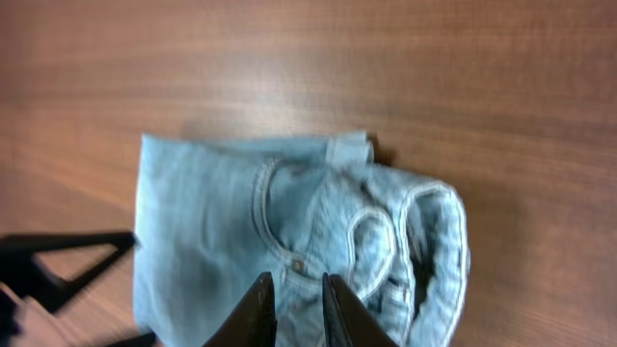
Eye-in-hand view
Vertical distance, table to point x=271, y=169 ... 50 mm
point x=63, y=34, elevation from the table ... 0 mm
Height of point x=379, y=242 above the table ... 70 mm
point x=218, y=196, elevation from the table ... 53 mm
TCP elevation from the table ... 166 mm
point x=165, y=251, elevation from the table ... 57 mm
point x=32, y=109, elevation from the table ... 0 mm
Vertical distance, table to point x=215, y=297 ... 48 mm
